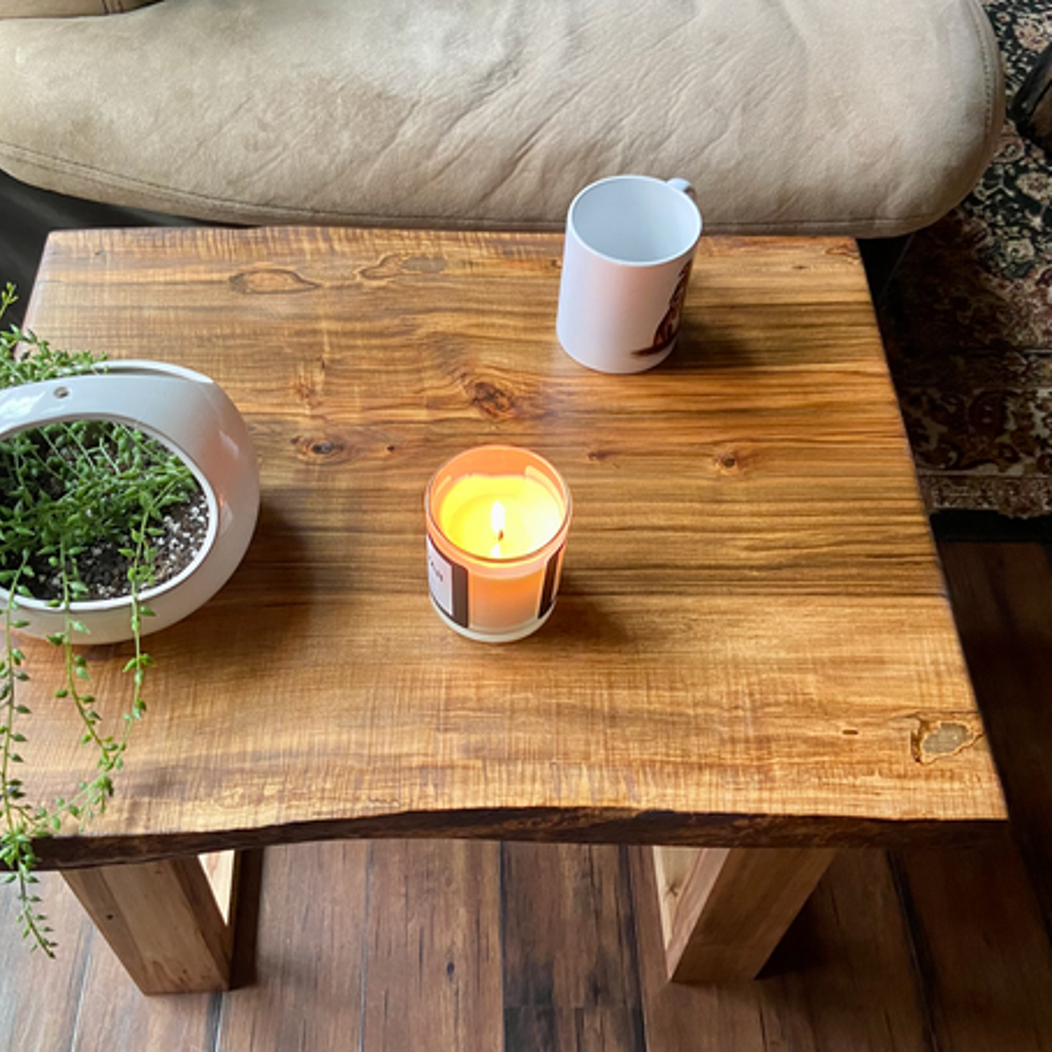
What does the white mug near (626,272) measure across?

7.7cm

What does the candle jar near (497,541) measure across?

7.6cm

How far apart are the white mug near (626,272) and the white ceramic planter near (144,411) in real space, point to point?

29.2cm

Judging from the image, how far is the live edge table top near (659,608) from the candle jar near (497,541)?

10.1cm

